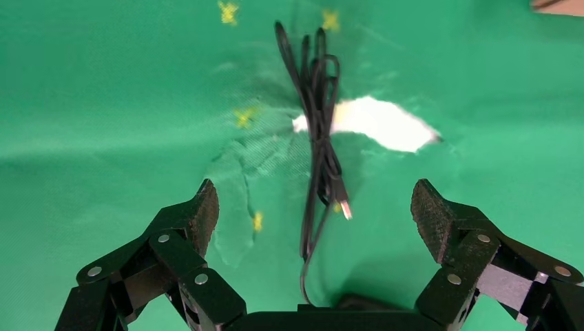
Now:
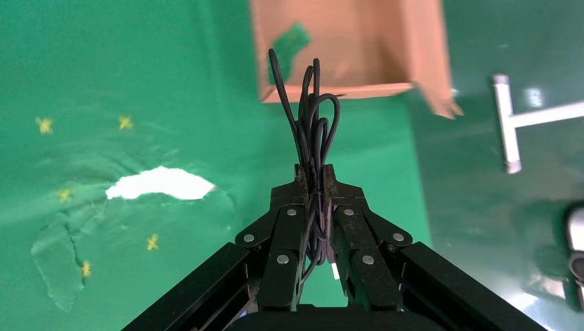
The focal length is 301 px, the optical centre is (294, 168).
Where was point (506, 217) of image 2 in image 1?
out of view
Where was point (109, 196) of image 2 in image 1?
[296, 129]
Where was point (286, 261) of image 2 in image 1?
on the gripper
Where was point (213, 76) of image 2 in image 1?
out of view
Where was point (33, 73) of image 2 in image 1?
out of view
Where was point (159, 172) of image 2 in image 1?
[365, 104]
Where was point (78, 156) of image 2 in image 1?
[266, 65]
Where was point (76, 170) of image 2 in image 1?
[261, 85]
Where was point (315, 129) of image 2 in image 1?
moved
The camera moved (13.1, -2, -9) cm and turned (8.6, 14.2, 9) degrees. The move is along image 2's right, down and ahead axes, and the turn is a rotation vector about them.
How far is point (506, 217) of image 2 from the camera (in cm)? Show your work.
Match in image 1: out of view, so can't triangulate
Depth by eye ≈ 47.4 cm
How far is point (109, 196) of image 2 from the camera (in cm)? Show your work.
Match in image 1: (296, 129)
Lens distortion: small
With the camera's turn undone = (296, 129) rotated by (-8.6, -14.2, -9) degrees = (218, 180)
Disparity in x = 218 − 109 = 109 px
Pixels from centre = 218 − 294 = -76 px
Depth = (focal length × move right − pixels from centre × move ahead) ÷ disparity = (301 × 13.1 − (-76) × (-9)) ÷ 109 = (3943.1 − 684) ÷ 109 = 3259.1 ÷ 109 = 29.9 cm
